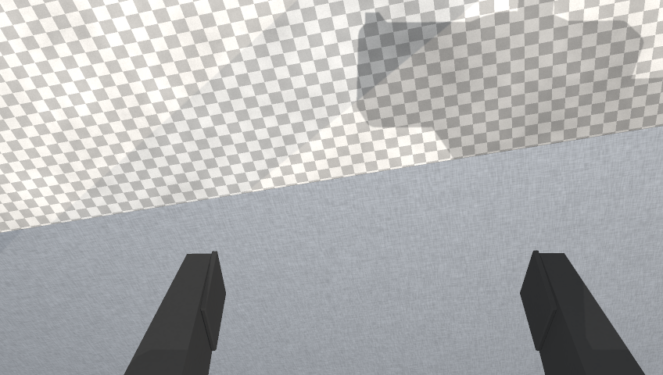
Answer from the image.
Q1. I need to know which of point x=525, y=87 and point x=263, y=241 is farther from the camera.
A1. Point x=263, y=241 lies farther out.

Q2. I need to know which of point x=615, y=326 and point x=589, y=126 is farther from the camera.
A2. Point x=615, y=326 lies farther out.

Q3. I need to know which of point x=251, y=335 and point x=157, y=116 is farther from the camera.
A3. Point x=251, y=335 lies farther out.

